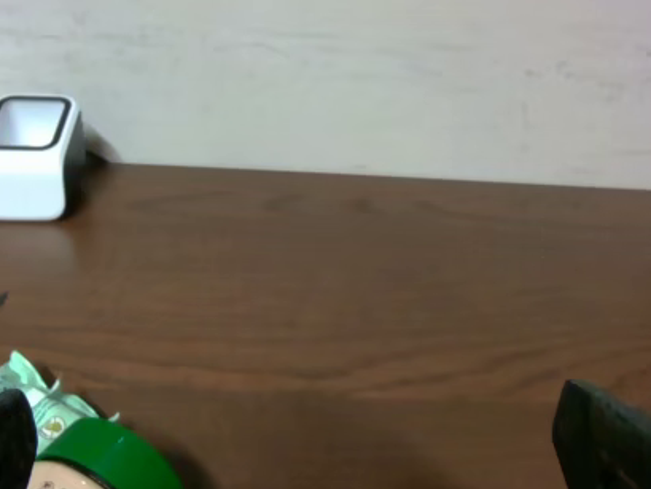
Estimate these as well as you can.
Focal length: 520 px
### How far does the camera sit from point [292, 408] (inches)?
Around 12.1 in

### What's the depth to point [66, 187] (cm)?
Around 45.4 cm

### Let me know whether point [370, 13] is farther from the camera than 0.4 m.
Yes

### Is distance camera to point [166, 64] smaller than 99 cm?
Yes

